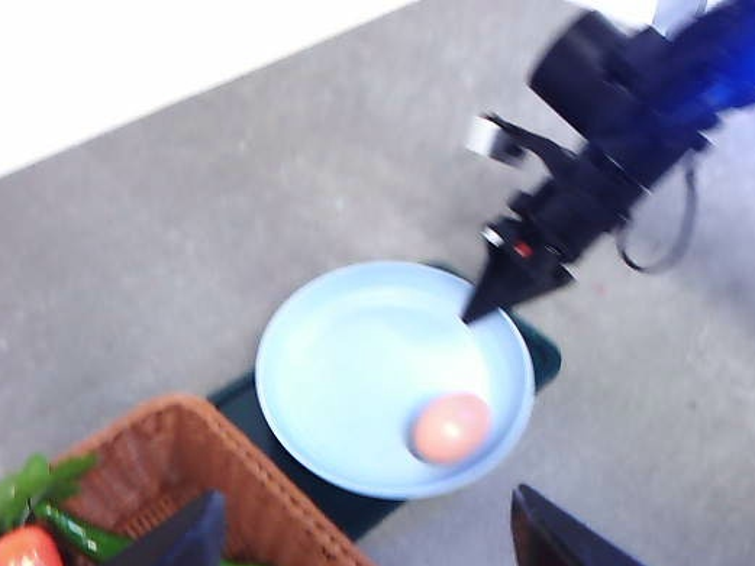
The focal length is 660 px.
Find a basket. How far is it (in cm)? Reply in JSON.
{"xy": [174, 449], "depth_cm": 45.8}
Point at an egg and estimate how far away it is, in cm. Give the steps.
Location: (451, 427)
Edge pixels: (412, 428), (489, 428)
Span in pixels = 489 - 412 = 77 px
Real span ≈ 5.7 cm
Depth = focal length * real span / span in pixels = 660 * 5.7 / 77 = 48.9 cm
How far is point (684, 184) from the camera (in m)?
0.710
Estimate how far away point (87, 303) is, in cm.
59.1
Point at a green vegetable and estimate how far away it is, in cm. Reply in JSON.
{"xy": [0, 510], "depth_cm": 38.7}
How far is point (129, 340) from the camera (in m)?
0.564
